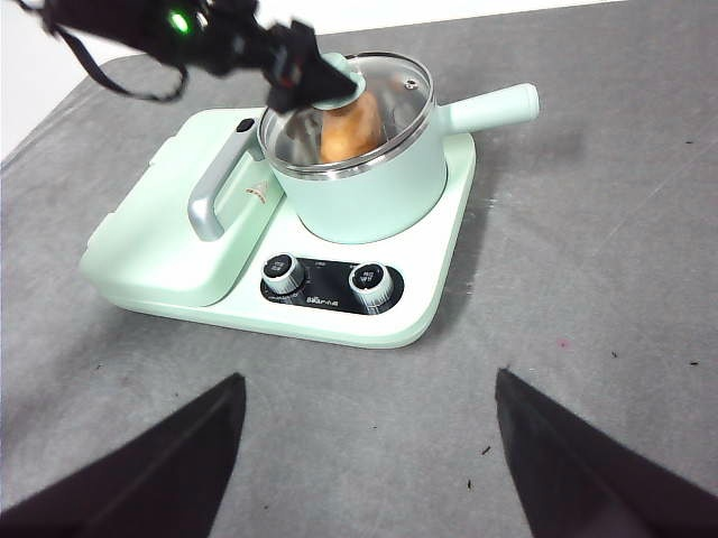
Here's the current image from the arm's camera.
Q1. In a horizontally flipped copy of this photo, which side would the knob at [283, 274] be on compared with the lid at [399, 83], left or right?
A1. right

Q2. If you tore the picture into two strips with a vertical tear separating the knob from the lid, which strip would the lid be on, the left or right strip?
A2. right

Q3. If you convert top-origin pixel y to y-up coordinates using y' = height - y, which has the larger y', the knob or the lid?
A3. the lid

